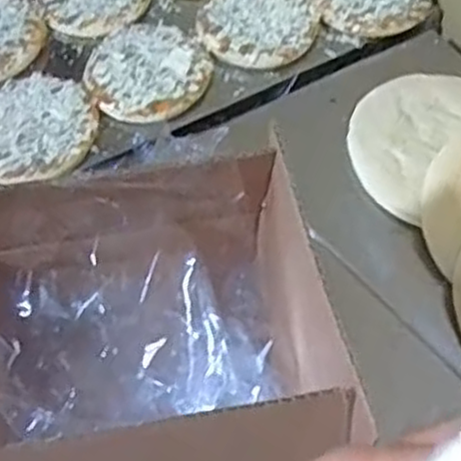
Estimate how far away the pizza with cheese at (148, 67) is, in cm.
92.1
